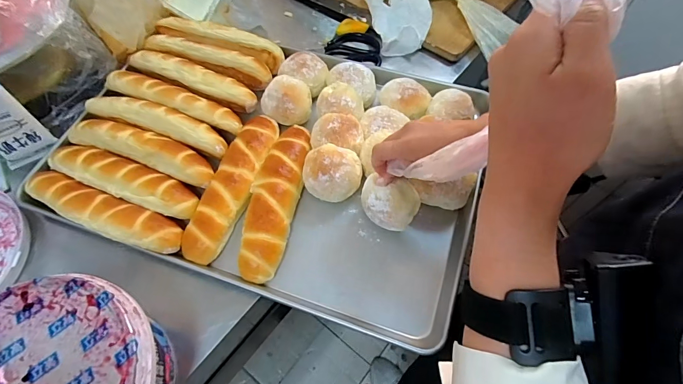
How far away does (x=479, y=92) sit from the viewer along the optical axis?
0.57 metres

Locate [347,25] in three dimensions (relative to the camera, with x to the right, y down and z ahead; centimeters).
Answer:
(1.1, -30.5, 67.8)

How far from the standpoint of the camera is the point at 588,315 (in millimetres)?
195

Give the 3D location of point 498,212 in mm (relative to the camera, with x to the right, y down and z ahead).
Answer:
(82, 11, 192)

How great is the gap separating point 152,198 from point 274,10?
1.442ft

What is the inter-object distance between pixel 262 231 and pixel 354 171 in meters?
0.14

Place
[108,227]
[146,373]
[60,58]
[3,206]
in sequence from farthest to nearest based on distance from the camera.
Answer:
[60,58]
[3,206]
[108,227]
[146,373]

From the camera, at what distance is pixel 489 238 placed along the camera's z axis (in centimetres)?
19.3

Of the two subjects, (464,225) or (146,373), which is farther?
(464,225)

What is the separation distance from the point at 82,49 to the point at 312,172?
1.262ft

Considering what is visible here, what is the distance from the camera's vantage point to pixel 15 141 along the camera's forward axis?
1.705 feet

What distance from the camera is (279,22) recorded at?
2.291 ft

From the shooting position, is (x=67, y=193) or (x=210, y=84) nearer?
(x=67, y=193)

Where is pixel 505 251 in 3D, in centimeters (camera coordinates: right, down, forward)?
(8.4, 3.0, 18.8)

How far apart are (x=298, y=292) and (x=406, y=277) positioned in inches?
5.41

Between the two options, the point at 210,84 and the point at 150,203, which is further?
the point at 210,84

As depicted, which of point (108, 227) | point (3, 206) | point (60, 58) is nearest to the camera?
point (108, 227)

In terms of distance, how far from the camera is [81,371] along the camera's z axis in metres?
0.32

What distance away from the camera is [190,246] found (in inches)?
18.22

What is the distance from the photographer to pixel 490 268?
0.19 m

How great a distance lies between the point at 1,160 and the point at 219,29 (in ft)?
1.25

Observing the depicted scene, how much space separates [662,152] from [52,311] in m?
0.56

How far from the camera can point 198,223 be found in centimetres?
46.9
